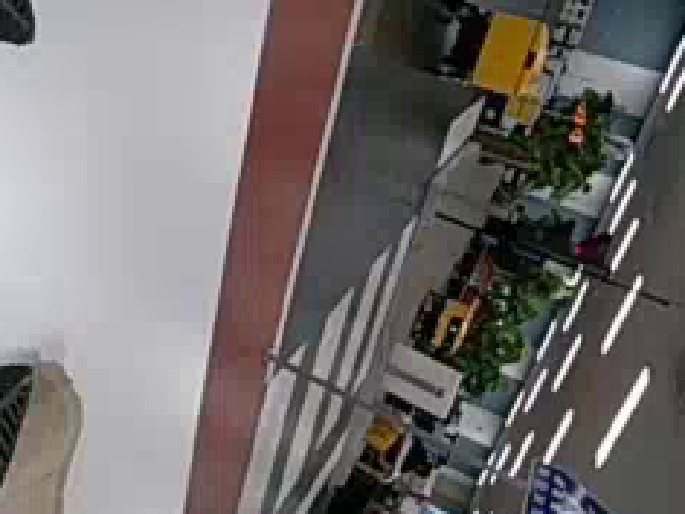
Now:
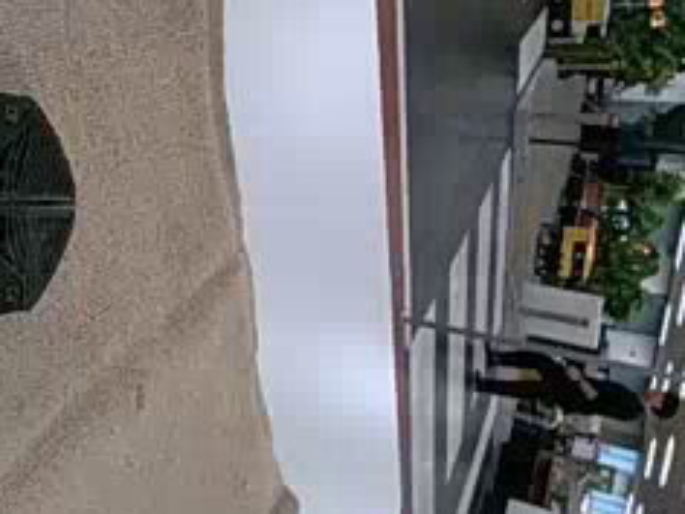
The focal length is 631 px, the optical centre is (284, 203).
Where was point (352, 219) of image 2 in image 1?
[173, 338]
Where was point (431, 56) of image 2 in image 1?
[361, 118]
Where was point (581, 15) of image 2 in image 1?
[513, 113]
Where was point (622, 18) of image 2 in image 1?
[548, 125]
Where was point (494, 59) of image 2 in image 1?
[424, 125]
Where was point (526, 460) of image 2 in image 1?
[356, 508]
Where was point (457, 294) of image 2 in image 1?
[329, 341]
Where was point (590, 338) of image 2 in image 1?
[442, 408]
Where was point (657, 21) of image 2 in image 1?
[575, 138]
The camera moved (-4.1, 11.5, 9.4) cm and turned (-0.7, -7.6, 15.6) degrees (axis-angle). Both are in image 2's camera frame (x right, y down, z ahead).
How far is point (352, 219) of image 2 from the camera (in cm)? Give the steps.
Match in image 1: (173, 338)
Lens distortion: small
Corrected for the turn = (173, 338) rotated by (0.7, 7.6, -15.6) degrees = (296, 342)
Parallax in y = 342 - 219 = 123 px
Pixels from centre = 342 - 203 = 139 px
Depth = (focal length * move down - pixels from centre * move ahead) / parallax = (631 * 11.5 - 139 * 9.4) / 123 = (7256.5 - 1306.6) / 123 = 5949.9 / 123 = 48.4 cm
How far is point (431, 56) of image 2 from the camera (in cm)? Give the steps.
Match in image 1: (361, 118)
Lens distortion: small
Corrected for the turn = (361, 118) rotated by (0.7, 7.6, -15.6) degrees = (419, 79)
Parallax in y = 79 - 56 = 23 px
Pixels from centre = 79 - 203 = -124 px
Depth = (focal length * move down - pixels from centre * move ahead) / parallax = (631 * 11.5 - (-124) * 9.4) / 23 = (7256.5 - (-1165.6)) / 23 = 8422.1 / 23 = 366.2 cm
